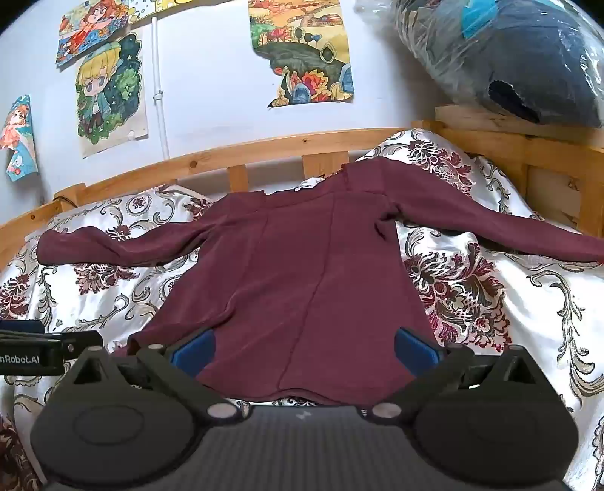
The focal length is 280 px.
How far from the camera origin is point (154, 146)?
665mm

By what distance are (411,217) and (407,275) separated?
12.6 cm

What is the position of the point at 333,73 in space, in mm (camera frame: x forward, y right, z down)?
(639, 77, -520)

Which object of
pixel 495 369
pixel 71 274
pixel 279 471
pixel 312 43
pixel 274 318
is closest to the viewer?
pixel 279 471

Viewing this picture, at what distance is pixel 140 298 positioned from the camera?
0.403 meters

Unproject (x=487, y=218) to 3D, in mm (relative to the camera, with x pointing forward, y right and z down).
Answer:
(362, 280, -68)

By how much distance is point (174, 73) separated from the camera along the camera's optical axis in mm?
584

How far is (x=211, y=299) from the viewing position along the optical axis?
370mm

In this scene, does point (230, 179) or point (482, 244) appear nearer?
point (482, 244)

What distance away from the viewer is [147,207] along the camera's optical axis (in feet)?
1.911

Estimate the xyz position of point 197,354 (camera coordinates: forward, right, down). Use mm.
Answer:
(101, -42, 36)

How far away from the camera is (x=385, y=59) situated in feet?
2.051

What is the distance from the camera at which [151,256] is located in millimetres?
471

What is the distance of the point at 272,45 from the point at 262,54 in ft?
0.123

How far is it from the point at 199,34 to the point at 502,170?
32.64 inches

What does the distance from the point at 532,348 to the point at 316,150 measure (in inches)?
24.47

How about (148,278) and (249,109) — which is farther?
(249,109)

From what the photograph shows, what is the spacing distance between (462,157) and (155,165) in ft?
2.427

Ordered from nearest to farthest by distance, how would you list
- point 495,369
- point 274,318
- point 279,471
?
point 279,471 → point 495,369 → point 274,318

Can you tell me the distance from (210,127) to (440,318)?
0.709 meters

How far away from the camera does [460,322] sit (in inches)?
10.45

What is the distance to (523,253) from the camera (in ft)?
0.970

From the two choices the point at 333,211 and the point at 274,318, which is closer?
the point at 274,318
